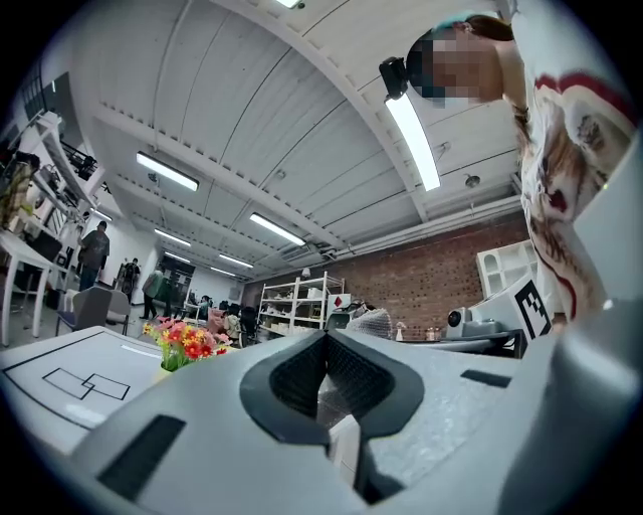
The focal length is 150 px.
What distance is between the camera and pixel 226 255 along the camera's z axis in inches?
183.97

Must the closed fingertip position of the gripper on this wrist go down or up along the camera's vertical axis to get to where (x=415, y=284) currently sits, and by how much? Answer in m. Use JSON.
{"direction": "down", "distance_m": 0.480}

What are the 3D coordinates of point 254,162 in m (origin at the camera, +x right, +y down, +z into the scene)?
(-1.019, -1.366, 1.927)

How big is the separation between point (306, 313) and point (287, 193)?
3.076 metres

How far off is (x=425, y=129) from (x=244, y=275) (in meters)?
6.785

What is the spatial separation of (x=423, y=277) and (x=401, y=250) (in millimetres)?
703

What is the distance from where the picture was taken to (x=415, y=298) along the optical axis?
239.9cm

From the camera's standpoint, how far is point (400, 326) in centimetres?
223.9

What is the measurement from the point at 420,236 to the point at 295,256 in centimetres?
315.8

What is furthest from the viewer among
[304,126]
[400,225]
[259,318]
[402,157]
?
[259,318]

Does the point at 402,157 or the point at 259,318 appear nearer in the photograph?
the point at 402,157

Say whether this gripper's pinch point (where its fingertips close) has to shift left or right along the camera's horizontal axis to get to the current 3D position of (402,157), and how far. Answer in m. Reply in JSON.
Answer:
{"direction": "right", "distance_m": 1.021}

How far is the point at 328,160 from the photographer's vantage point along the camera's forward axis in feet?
6.151

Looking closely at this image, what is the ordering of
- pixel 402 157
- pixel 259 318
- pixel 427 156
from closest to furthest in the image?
1. pixel 427 156
2. pixel 402 157
3. pixel 259 318

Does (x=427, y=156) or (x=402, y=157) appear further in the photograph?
(x=402, y=157)

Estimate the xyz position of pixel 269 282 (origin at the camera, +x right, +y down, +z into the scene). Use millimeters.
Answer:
(-2256, 1145, 6088)

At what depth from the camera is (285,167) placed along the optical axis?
201.8cm

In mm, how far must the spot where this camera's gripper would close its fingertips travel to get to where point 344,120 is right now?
2004

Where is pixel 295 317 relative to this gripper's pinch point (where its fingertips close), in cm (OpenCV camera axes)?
(-67.2, 144.1, 332.5)

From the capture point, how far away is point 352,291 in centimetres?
341.2

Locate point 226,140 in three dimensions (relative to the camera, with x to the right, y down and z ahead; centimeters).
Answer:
(-132.1, -155.8, 156.0)

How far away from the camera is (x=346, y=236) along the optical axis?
364.2 centimetres

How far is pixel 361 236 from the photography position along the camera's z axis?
3574 millimetres

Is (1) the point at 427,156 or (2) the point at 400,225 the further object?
(2) the point at 400,225

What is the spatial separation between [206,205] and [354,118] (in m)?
3.396

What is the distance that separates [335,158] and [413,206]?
1.649 m

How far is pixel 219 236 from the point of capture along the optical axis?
4189 millimetres
